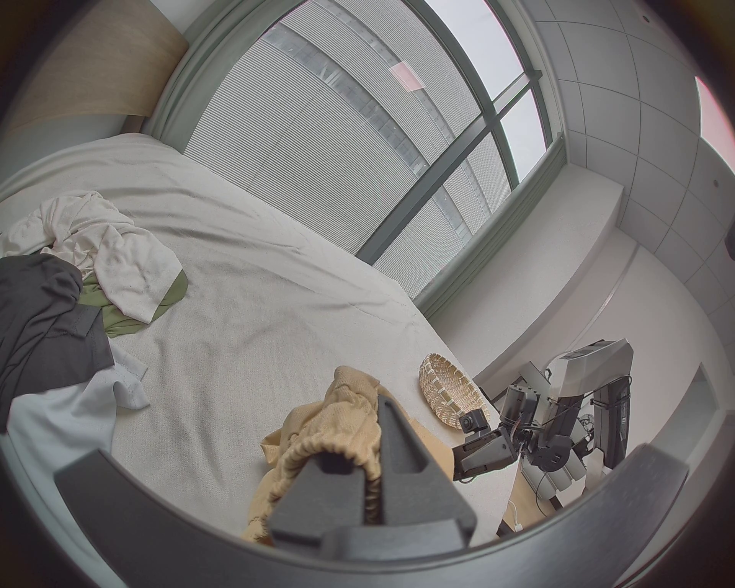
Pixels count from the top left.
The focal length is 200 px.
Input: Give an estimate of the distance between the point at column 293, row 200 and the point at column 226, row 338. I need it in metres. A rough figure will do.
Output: 1.05 m
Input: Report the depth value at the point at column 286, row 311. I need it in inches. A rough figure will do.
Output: 16 in
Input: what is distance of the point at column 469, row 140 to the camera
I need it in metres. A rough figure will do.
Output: 1.12 m
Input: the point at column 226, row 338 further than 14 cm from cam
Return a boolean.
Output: true
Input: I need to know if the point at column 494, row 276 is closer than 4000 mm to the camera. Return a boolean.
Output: true
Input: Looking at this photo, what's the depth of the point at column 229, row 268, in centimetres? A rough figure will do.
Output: 37 cm
